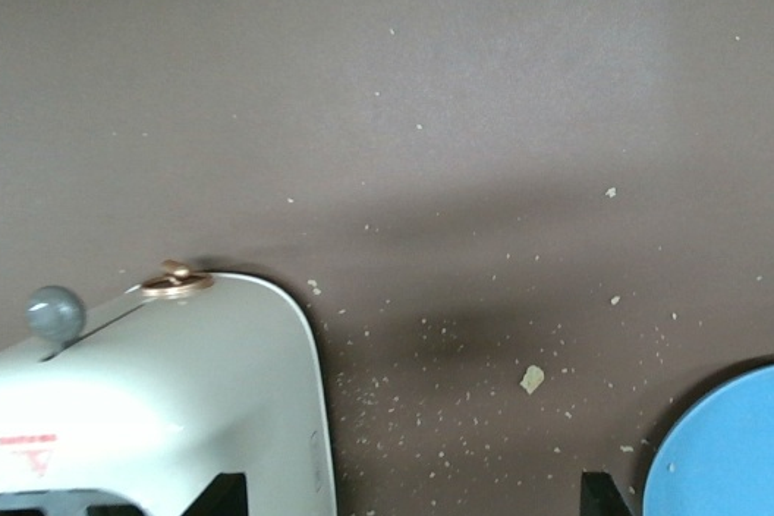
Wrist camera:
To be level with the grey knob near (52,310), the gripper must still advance 67 millimetres.
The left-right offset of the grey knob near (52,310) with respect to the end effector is 152 millimetres to the left.
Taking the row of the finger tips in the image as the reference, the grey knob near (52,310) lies above it.
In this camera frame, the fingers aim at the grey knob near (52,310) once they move up.
